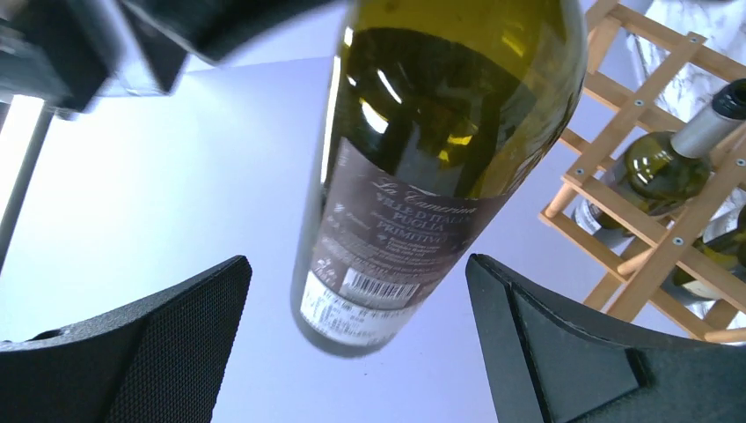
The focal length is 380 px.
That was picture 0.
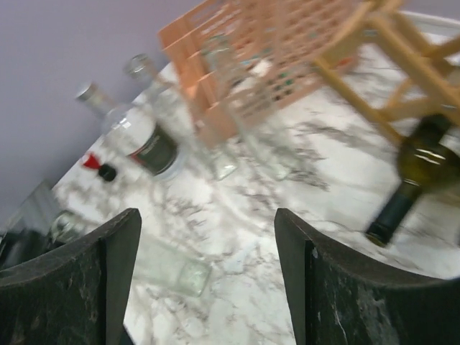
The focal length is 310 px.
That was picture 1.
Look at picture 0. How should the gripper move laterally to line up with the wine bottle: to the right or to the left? Right.
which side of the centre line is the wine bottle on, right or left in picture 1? Left.
